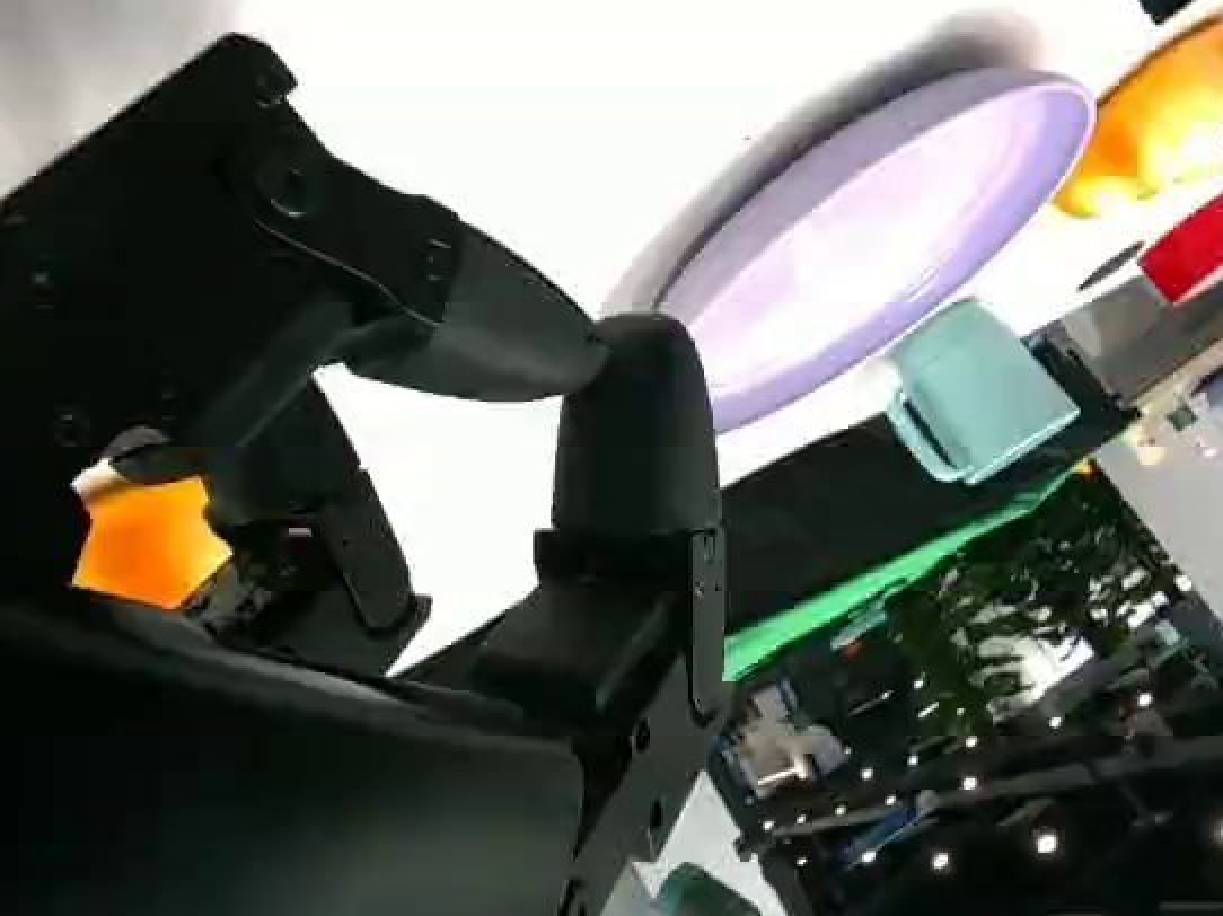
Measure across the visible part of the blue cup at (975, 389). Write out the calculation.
True size ~ 9.4 cm
Edges: (905, 447), (1028, 348)
Size in the image = sqrt((1028 - 905)**2 + (447 - 348)**2) = 158 px
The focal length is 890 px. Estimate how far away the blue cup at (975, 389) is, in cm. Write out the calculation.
Distance = focal length * true size / size in the image = 890 * 9.4 / 158 = 52.9 cm
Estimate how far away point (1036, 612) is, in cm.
411.9
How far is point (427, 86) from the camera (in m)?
0.18
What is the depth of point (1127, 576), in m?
3.91
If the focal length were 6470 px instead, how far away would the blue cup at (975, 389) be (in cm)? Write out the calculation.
Distance = focal length * true size / size in the image = 6470 * 9.4 / 158 = 384.9 cm
